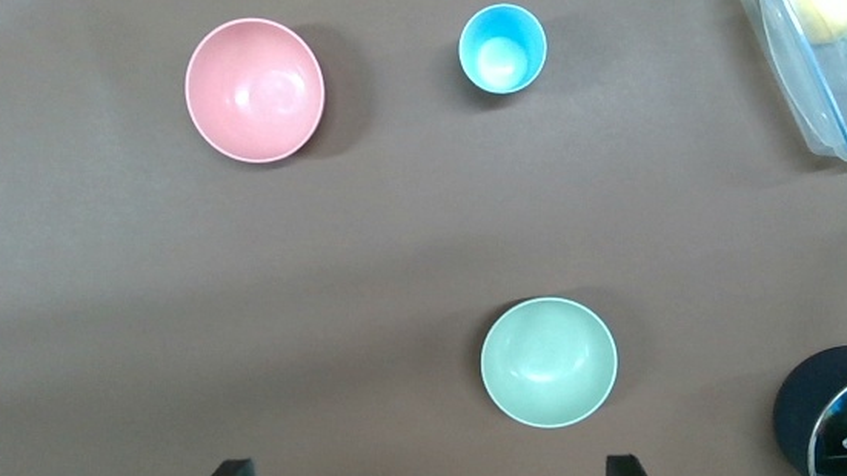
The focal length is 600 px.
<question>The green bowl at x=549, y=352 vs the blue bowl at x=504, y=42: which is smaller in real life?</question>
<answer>The blue bowl</answer>
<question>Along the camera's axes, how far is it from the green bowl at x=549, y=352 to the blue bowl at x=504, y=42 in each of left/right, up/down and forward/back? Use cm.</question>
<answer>Left: 5.0 centimeters, then up: 31.8 centimeters, then back: 4.8 centimeters</answer>
